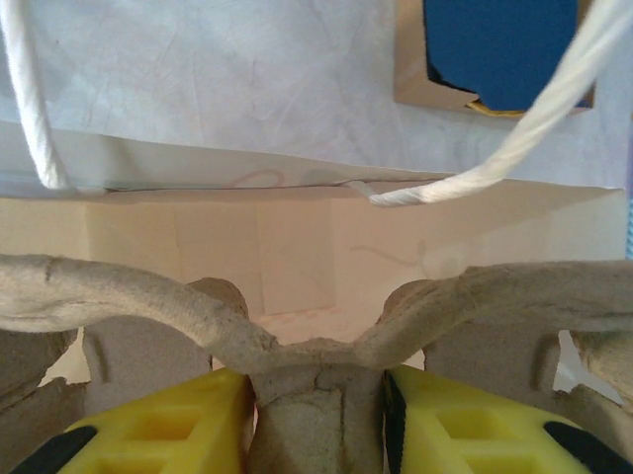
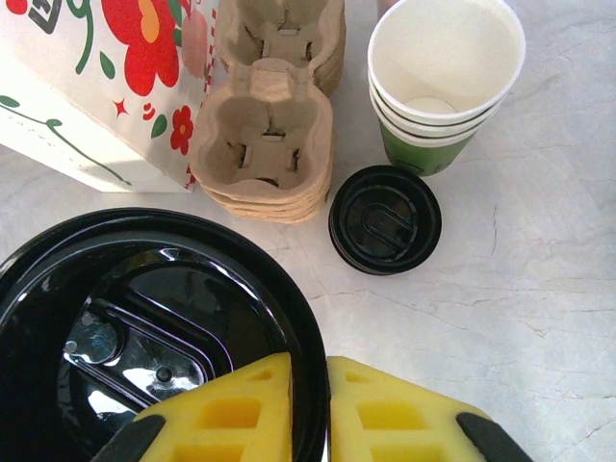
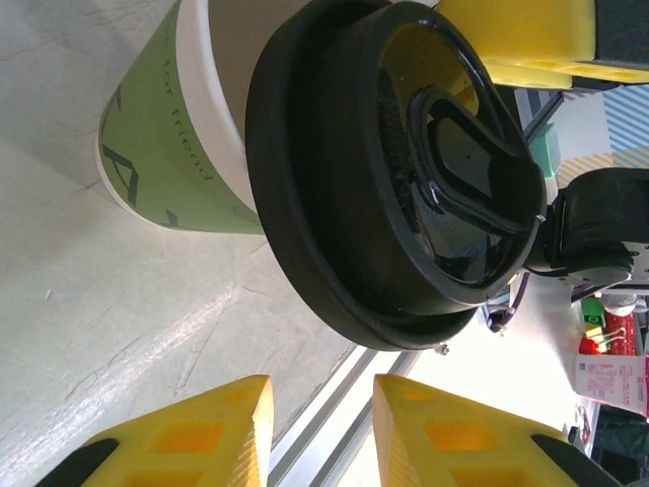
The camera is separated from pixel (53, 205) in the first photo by 32.3 cm.
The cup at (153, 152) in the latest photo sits 10.7 cm from the camera.
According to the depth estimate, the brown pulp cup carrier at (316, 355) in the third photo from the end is 7.7 cm from the camera.
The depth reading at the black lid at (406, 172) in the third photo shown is 7.7 cm.
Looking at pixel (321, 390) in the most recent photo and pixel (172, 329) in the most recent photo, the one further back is pixel (321, 390) in the most recent photo.
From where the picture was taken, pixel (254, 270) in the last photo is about 20.8 cm away.
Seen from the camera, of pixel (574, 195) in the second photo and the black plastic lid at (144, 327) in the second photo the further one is pixel (574, 195) in the second photo.
